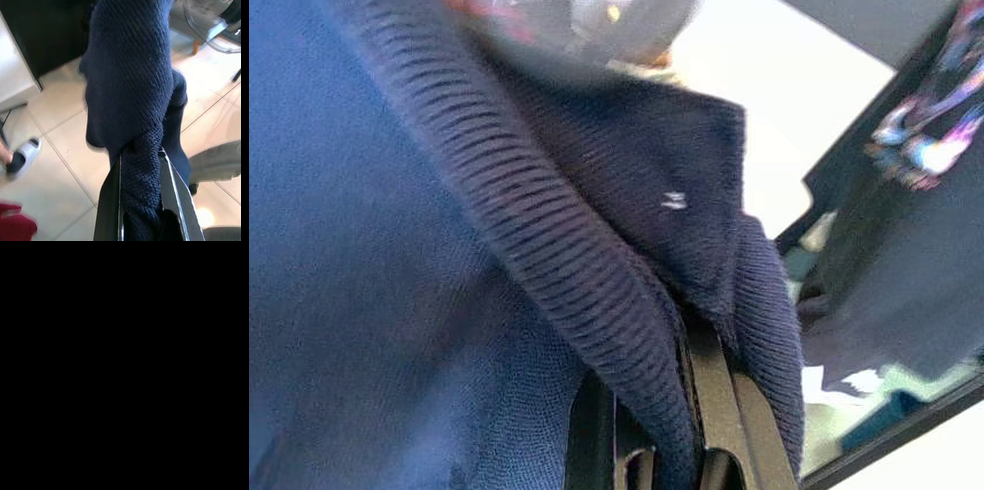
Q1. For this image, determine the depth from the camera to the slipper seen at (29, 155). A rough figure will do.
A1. approx. 104 cm

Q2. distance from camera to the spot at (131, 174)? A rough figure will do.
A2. approx. 7 cm

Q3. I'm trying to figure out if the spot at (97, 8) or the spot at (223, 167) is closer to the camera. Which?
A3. the spot at (97, 8)

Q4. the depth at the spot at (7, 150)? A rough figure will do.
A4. approx. 95 cm

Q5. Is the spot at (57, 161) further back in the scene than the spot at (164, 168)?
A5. yes

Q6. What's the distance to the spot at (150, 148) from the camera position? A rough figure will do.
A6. approx. 8 cm

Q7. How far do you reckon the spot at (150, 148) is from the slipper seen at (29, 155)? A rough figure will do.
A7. approx. 109 cm

